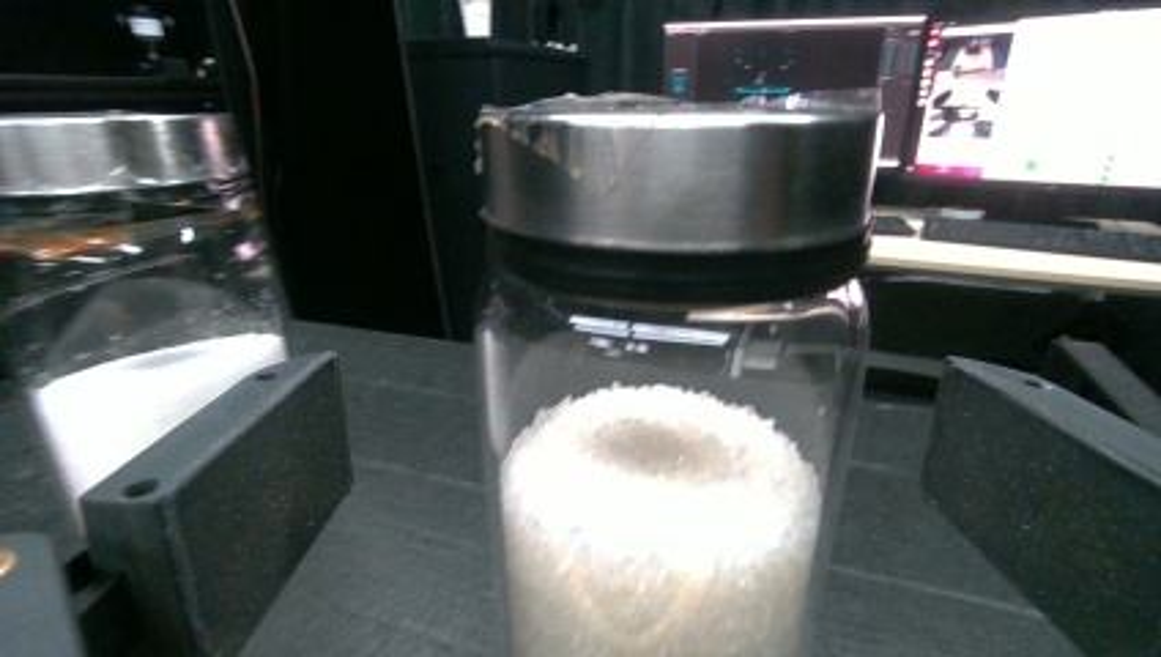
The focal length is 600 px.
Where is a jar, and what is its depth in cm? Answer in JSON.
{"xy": [143, 294], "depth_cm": 14.3}
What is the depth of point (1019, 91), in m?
1.421
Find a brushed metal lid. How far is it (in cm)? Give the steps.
Position in the image: (69, 154)
Endpoints: (124, 113), (124, 190)
Apparent size = 190 − 113 = 77 px
True size ≈ 1.7 cm
Depth = focal length × true size / apparent size = 600 × 1.7 / 77 = 13.2 cm
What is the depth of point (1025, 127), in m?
1.433
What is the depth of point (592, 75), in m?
2.018
